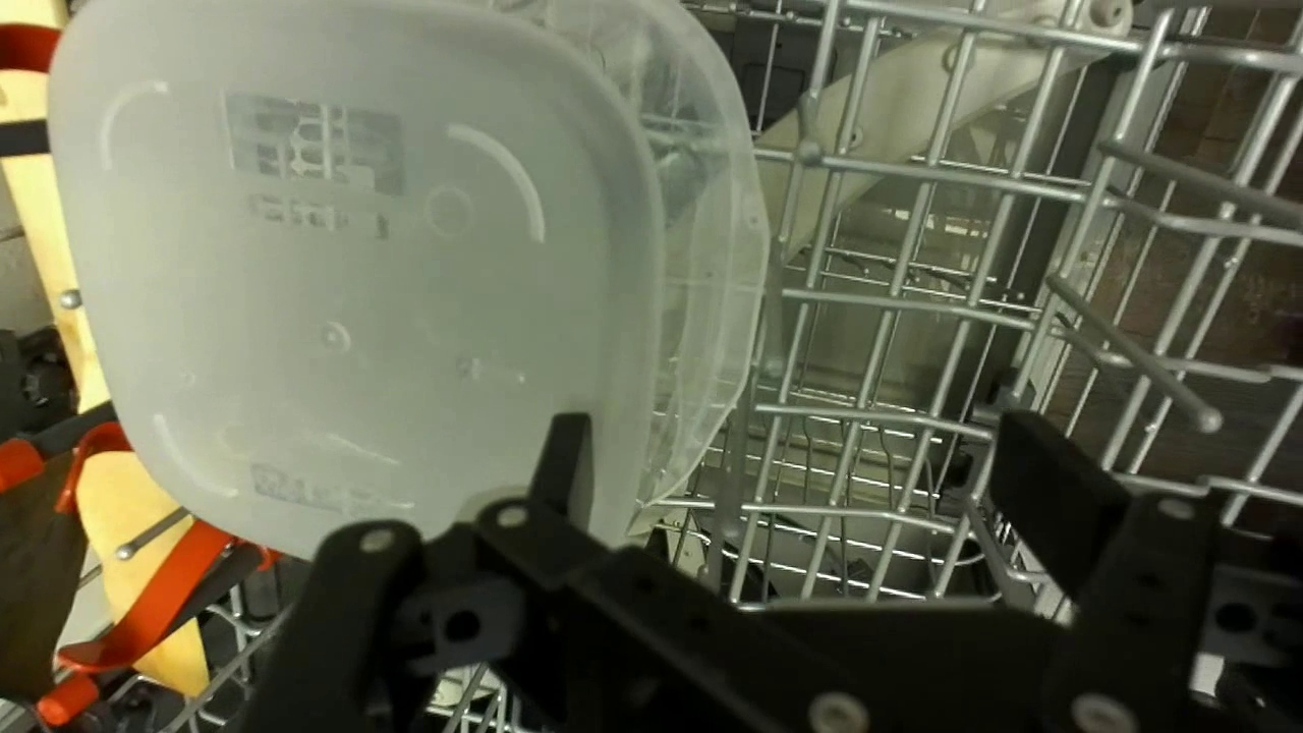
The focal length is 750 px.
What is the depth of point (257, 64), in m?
0.146
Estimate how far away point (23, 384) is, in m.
0.313
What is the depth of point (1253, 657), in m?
0.115
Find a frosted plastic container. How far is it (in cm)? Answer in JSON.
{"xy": [404, 212], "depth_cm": 15.4}
